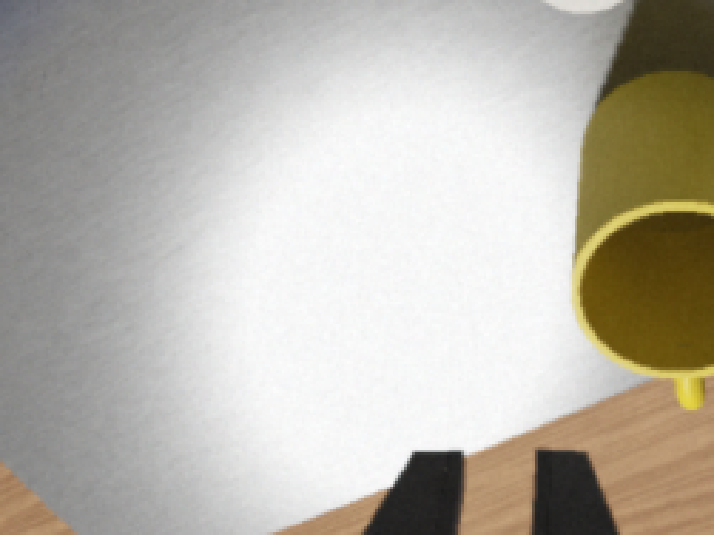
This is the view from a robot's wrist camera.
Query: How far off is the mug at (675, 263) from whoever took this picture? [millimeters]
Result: 484 millimeters
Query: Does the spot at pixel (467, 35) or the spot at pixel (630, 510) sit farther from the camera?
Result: the spot at pixel (630, 510)
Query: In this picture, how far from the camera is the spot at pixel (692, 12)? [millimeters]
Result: 456 millimeters
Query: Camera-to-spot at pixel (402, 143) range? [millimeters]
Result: 507 millimeters
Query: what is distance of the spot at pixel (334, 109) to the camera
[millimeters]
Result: 504 millimeters
